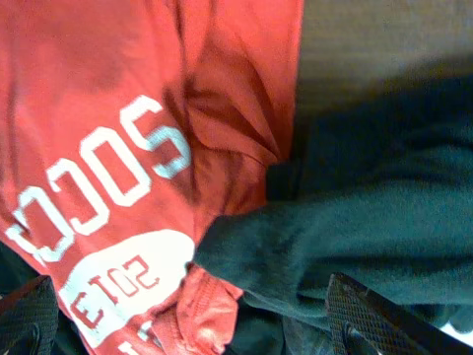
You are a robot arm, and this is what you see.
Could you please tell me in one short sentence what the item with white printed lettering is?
It is a piece of fabric that looks like a shirt.
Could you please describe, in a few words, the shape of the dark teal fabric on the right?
Crumpled and irregular, with folds
Suppose you drive the end effector forward by 7 cm. Would you still come up short of the red shirt at 104,128?
Yes
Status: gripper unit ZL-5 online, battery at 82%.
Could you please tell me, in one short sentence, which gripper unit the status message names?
The status message names gripper unit ZL-5.
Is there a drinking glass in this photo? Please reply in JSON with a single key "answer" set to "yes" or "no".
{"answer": "no"}
